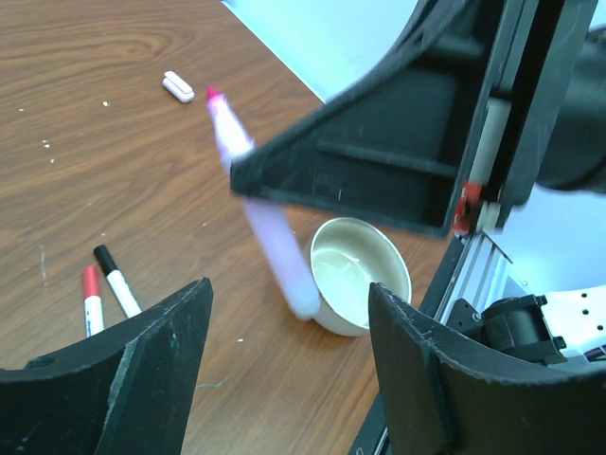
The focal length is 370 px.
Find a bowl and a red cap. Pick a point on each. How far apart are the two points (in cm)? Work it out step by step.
Bowl: pixel (350, 255), depth: about 50.3 cm
Red cap: pixel (89, 275), depth: about 33.4 cm
Offset in the image plane: about 25.7 cm
Depth offset = 50.3 - 33.4 = 16.9 cm
Total distance = sqrt(offset in the image plane^2 + depth offset^2) = sqrt(25.7^2 + 16.9^2) = 30.8 cm
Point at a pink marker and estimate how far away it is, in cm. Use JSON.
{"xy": [268, 220], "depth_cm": 15.1}
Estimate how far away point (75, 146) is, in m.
0.400
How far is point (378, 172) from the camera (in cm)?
13.6
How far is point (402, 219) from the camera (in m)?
0.135
